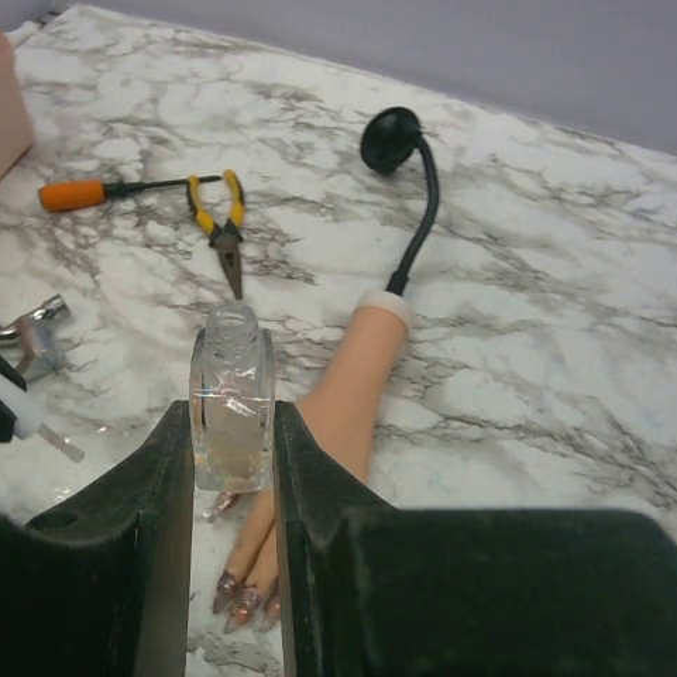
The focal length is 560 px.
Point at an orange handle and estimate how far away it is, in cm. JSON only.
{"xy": [68, 196], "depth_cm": 55.9}
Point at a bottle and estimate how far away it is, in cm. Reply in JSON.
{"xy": [232, 374], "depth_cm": 12.9}
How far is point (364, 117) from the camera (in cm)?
64.1
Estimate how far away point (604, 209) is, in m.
0.548
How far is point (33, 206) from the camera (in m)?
0.582
